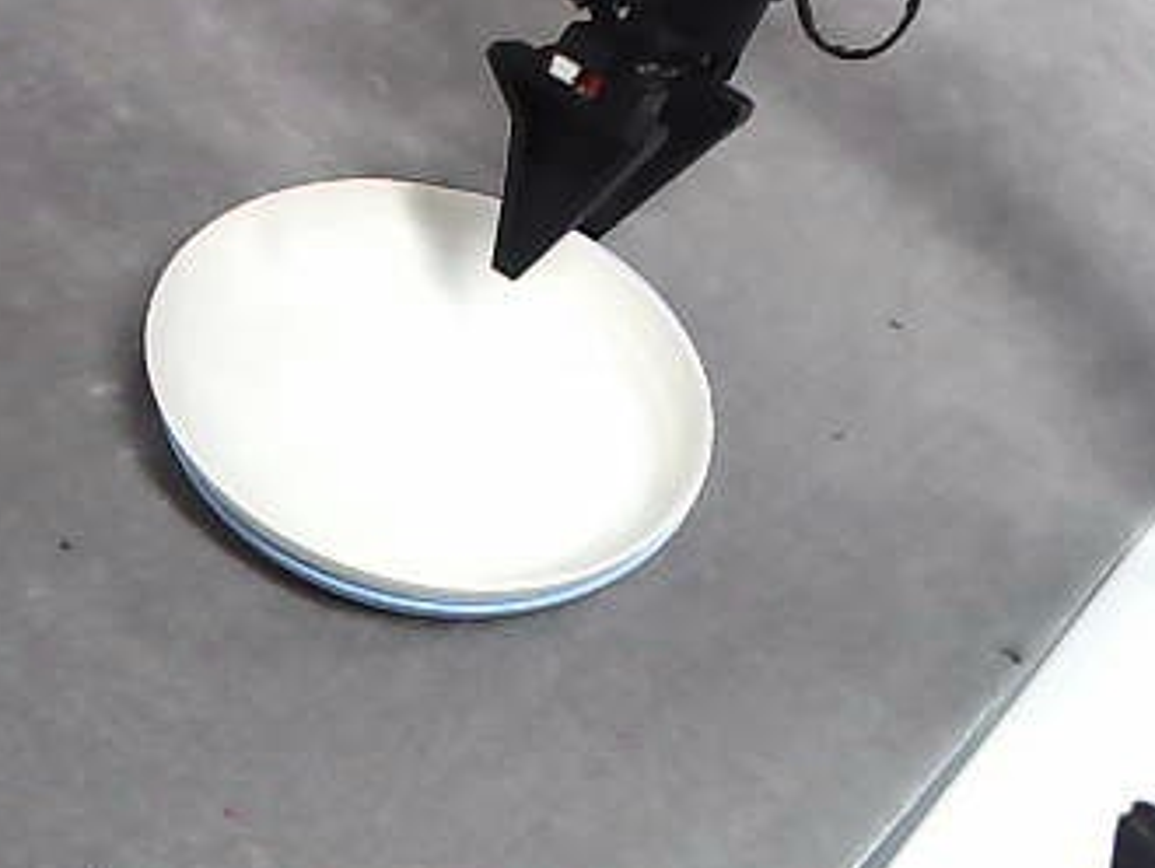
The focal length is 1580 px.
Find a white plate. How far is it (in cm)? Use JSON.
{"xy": [446, 435], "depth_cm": 56.9}
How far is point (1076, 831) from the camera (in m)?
0.529
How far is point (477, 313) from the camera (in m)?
0.608
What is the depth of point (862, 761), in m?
0.530
